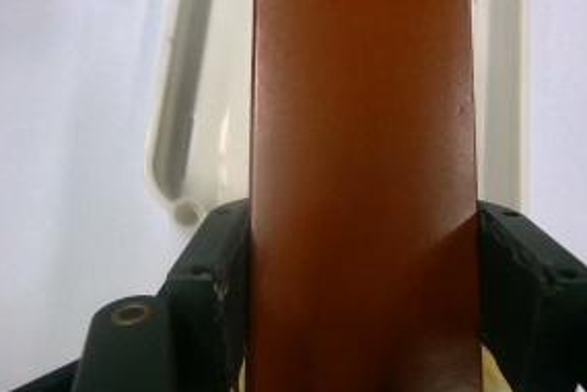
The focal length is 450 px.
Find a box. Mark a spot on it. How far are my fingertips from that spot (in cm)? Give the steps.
Where the fingertips would meet: pixel (351, 240), depth ≈ 11.2 cm
Box: pixel (361, 205), depth ≈ 8.1 cm
Forward = object depth - fingertip depth = 8.1 - 11.2 = -3.1 cm
Right of the fingertips ≈ -0.1 cm
Down from the fingertips ≈ -0.8 cm
Straight-line distance = sqrt(forward^2 + right^2 + down^2) = sqrt((-3.1)^2 + (-0.1)^2 + (-0.8)^2) = 3.2 cm
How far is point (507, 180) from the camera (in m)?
0.264
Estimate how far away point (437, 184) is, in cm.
8.2
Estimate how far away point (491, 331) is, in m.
0.080
